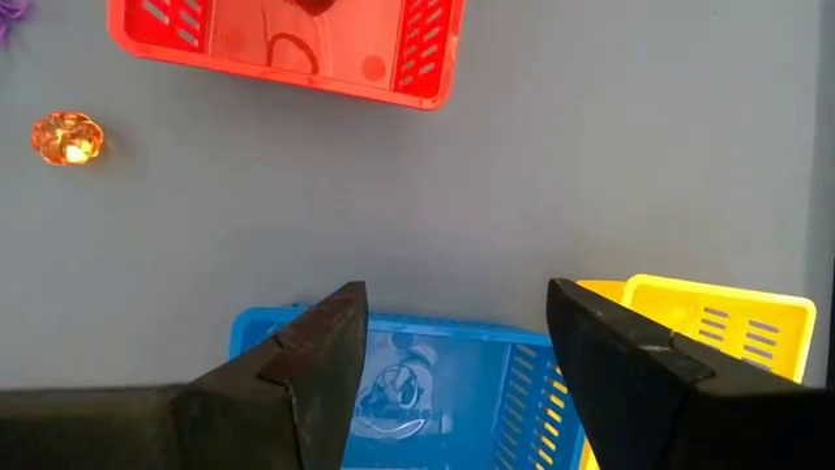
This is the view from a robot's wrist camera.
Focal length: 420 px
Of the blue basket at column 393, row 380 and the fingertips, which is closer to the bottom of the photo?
the blue basket at column 393, row 380

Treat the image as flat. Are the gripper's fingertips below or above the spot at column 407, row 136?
below

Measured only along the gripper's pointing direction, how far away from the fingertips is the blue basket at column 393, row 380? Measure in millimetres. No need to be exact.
85 millimetres

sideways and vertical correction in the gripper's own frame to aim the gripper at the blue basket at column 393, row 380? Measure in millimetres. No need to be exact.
left 22 millimetres / down 95 millimetres

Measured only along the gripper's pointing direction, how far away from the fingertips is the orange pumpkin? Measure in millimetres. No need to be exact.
77 millimetres

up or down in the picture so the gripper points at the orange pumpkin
up

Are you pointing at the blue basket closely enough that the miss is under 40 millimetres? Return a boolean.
false

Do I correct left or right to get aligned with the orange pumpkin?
left

